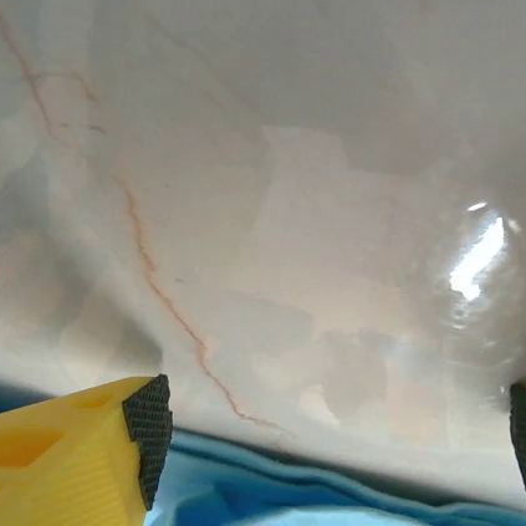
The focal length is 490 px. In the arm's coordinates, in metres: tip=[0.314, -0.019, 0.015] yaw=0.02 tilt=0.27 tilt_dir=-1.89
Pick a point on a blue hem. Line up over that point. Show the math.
Blue hem: at (315, 495)
Going straight down, the gripper lands at: (345, 392)
Offset right in the picture ≈ -0.007 m
Offset up in the picture ≈ -0.046 m
Picture right, in the arm's axes = (cos(yaw), sin(yaw)) = (cos(0.02), sin(0.02)) = (1.000, 0.020)
Picture up, in the arm's axes = (-sin(yaw), cos(yaw)) = (-0.020, 1.000)
Move = offset right × picture right + offset up × picture up = -0.007 × (1.000, 0.020) + (-0.046) × (-0.020, 1.000) = (-0.006, -0.046) m
Target = tip + move = (0.314, -0.019) + (-0.006, -0.046) = (0.308, -0.065) m
Length of the move = √((-0.006)² + (-0.046)²) = 0.046 m
Lined up before the move (within 0.02 m)? 0.046 ≥ 0.02, so no
